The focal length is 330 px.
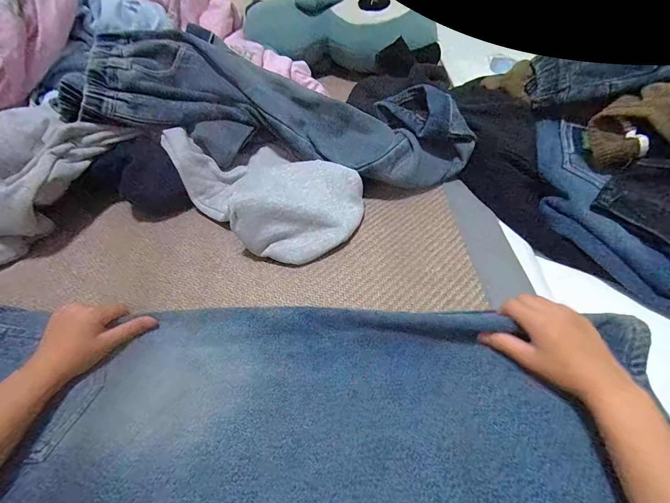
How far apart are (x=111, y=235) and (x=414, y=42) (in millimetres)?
773

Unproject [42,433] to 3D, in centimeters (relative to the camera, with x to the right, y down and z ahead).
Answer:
(-25.3, 15.7, 28.8)

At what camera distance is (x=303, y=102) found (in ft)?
1.816

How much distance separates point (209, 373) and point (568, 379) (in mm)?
319

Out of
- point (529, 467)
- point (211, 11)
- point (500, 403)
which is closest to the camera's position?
point (529, 467)

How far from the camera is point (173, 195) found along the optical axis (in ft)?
1.693

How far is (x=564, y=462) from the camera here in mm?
259

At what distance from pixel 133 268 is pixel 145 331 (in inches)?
5.02

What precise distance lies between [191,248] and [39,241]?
8.85 inches

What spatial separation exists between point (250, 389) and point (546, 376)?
26.4 centimetres

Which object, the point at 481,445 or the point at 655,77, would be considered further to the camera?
the point at 655,77

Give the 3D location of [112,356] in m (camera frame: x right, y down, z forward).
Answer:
(-0.226, 0.107, 0.338)

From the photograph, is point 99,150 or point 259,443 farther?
point 99,150

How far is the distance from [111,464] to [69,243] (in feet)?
1.126

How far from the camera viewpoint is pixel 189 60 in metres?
0.542

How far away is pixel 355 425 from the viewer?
0.291 m

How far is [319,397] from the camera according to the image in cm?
30.6

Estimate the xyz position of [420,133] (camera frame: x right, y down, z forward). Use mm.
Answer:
(132, -183, 516)

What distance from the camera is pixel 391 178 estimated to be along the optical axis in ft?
1.648

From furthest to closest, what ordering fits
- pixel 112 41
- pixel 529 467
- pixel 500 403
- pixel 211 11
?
pixel 211 11, pixel 112 41, pixel 500 403, pixel 529 467

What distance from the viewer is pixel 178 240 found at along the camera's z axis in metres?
0.475

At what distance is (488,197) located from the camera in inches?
19.66

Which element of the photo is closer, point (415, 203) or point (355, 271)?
point (355, 271)
